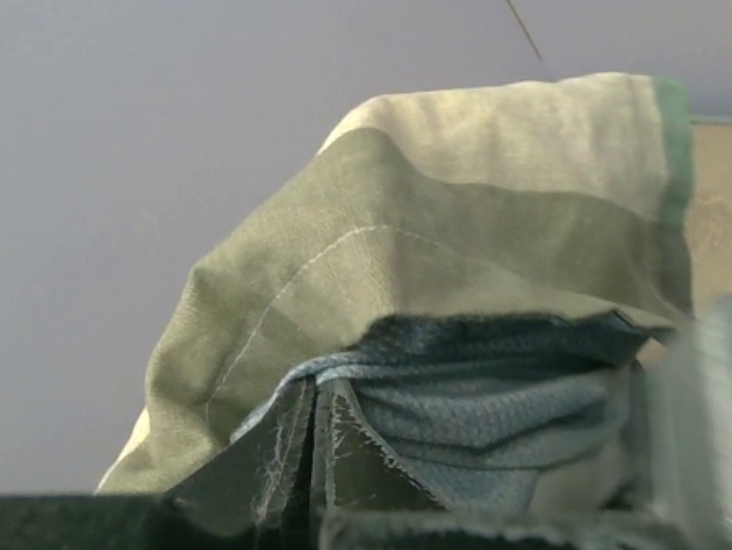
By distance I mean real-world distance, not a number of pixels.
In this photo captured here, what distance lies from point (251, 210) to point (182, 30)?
0.661 ft

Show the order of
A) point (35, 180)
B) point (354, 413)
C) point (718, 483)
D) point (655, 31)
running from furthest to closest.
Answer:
point (655, 31) → point (35, 180) → point (354, 413) → point (718, 483)

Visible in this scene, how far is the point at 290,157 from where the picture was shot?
0.738m

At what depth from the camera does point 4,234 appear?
0.570 metres

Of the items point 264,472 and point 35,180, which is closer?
point 264,472

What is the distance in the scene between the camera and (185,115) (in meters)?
0.649

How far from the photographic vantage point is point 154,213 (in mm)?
654

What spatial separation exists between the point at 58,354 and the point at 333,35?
45.9 centimetres

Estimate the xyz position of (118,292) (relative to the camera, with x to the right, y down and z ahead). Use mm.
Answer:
(-255, 18, 650)

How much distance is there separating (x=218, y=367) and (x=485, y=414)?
0.068 metres

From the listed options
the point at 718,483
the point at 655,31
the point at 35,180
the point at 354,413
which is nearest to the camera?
the point at 718,483

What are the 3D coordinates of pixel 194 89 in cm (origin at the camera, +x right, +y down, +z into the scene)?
(-17.6, -19.0, 64.7)

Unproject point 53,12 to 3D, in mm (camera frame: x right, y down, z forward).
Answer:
(-273, -230, 546)

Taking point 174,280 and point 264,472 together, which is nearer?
point 264,472

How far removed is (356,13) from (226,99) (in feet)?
0.639

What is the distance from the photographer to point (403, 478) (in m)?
0.084

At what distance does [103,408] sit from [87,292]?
5.12 inches

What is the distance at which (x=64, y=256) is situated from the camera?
609 millimetres

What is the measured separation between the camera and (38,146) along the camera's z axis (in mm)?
570

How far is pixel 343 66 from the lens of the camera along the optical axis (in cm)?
75.0

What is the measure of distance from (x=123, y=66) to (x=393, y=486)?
0.611 metres

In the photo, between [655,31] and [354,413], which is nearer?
[354,413]

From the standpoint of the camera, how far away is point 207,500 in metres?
0.074
